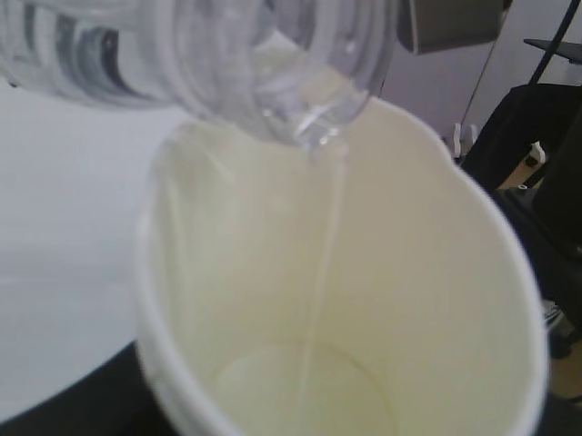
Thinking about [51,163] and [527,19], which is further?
[527,19]

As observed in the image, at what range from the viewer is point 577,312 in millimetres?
244

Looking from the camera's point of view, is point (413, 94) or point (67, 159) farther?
point (413, 94)

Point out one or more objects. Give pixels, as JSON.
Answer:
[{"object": "small clear ribbed plastic bottle", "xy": [274, 64]}]

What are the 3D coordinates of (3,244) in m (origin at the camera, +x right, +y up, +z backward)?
(-0.170, -0.025, -0.266)

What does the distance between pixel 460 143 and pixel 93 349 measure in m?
1.98

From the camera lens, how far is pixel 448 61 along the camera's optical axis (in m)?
1.72

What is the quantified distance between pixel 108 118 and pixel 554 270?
0.37 metres

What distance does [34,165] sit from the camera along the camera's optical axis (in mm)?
334

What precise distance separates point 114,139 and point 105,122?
0.03 m

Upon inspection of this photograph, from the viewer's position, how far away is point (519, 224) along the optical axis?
28.4cm

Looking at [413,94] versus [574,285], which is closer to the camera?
[574,285]

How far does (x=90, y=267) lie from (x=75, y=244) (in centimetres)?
2.3

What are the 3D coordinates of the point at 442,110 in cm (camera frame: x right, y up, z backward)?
(63.0, 38.7, -187.1)

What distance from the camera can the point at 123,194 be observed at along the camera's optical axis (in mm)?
324

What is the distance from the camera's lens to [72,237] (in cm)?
28.0

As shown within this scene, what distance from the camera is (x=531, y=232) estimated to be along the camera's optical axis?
0.905 ft

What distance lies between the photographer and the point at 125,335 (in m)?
0.23
